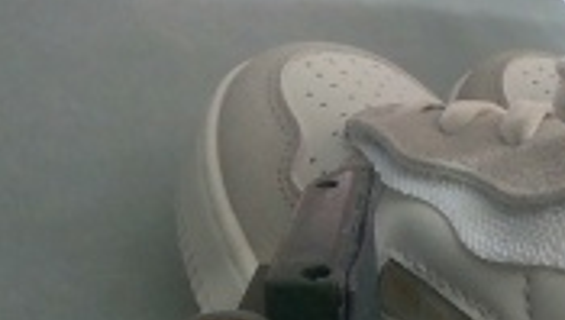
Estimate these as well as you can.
From the camera, how far is the surface at (x=379, y=305)? Reply in plain English. Answer: Roughly 9.8 cm.
depth of the surface at (x=408, y=240)
Reply in plain English. Answer: That's 9.7 cm.
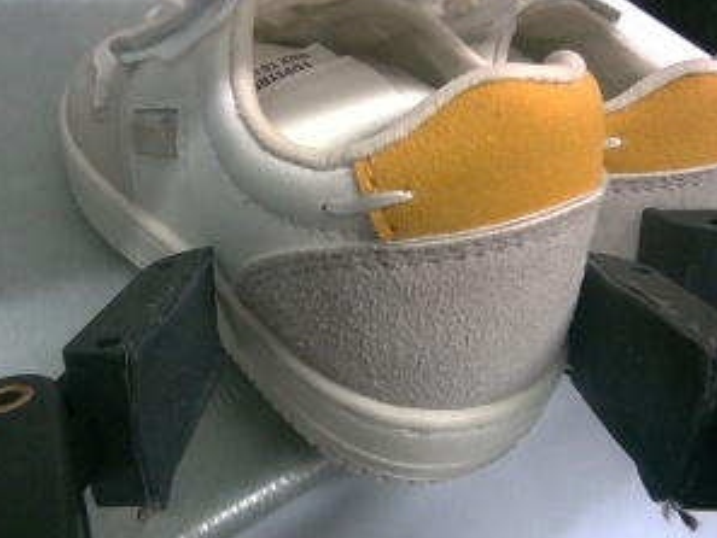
From the camera, how far is the surface at (x=409, y=227)? Reply in plain English. Answer: Roughly 7.0 cm.
depth of the surface at (x=1, y=235)
Reply in plain English. Answer: That's 13.4 cm.
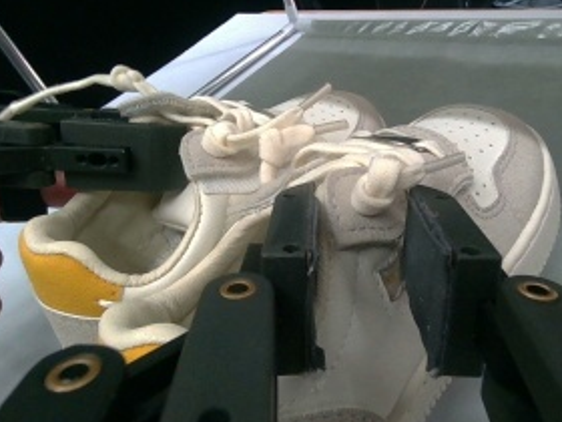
From the camera, how far is the surface at (x=398, y=222)? Reply in plain English. Answer: Roughly 9.9 cm.
depth of the surface at (x=494, y=368)
Reply in plain English. Answer: That's 6.6 cm.
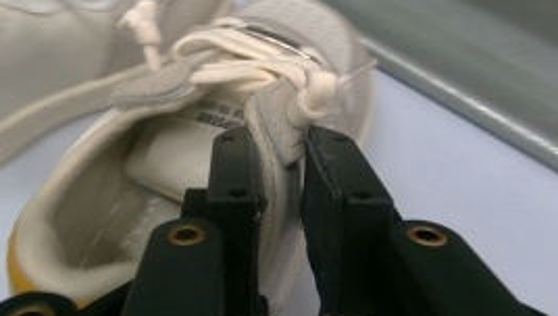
From the camera, how far is the surface at (x=490, y=132)? Reply in plain English. Answer: Roughly 19.9 cm.
depth of the surface at (x=269, y=238)
Reply in plain English. Answer: That's 9.7 cm.
